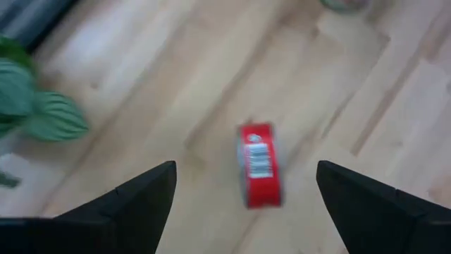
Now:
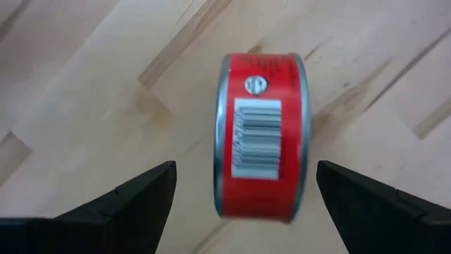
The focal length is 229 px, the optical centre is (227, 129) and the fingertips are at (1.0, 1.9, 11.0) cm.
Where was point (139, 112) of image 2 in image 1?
[186, 164]
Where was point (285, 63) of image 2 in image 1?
[265, 126]
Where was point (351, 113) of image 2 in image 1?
[313, 146]
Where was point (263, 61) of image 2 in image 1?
[255, 127]
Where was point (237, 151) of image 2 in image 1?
[251, 166]
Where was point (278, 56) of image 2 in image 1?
[261, 124]
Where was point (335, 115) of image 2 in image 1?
[303, 148]
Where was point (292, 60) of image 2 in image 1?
[268, 124]
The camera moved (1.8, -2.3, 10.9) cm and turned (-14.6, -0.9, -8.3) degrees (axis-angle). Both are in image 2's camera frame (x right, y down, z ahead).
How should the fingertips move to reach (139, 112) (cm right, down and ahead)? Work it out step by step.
Same point in image 1: (186, 164)
Lens distortion: small
With the camera's turn undone = (186, 164) rotated by (14.6, 0.9, 8.3) degrees = (189, 99)
Disparity in x = 189 - 139 = 50 px
Pixels from centre = 189 - 227 = -38 px
Depth = (focal length * move right - pixels from centre * move ahead) / disparity = (229 * 1.8 - (-38) * 10.9) / 50 = (412.2 - (-414.2)) / 50 = 826.4 / 50 = 16.5 cm
Right of the camera = (x - centre x) * depth / focal length = (139 - 227) * 16.5 / 229 = -6.3 cm
Down from the camera = (y - centre y) * depth / focal length = (112 - 129) * 16.5 / 229 = -1.2 cm
Offset = (right, down, depth) - fingertips = (-6.3, -1.2, 16.5) - (1.0, 1.9, 11.0) = (-7.3, -3.1, 5.5) cm
If I closed now, would that point be between the fingertips? no
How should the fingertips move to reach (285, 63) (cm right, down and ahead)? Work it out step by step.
Same point in image 1: (265, 126)
Lens distortion: small
With the camera's turn undone = (265, 126) rotated by (14.6, 0.9, 8.3) degrees = (274, 72)
Disparity in x = 274 - 285 = -11 px
Pixels from centre = 274 - 227 = 47 px
Depth = (focal length * move right - pixels from centre * move ahead) / disparity = (229 * 1.8 - 47 * 10.9) / (-11) = (412.2 - 512.3) / (-11) = -100.1 / (-11) = 9.1 cm
Right of the camera = (x - centre x) * depth / focal length = (285 - 227) * 9.1 / 229 = 2.3 cm
Down from the camera = (y - centre y) * depth / focal length = (63 - 129) * 9.1 / 229 = -2.6 cm
Offset = (right, down, depth) - fingertips = (2.3, -2.6, 9.1) - (1.0, 1.9, 11.0) = (1.3, -4.5, -1.9) cm
If I closed now, would that point be between the fingertips? no
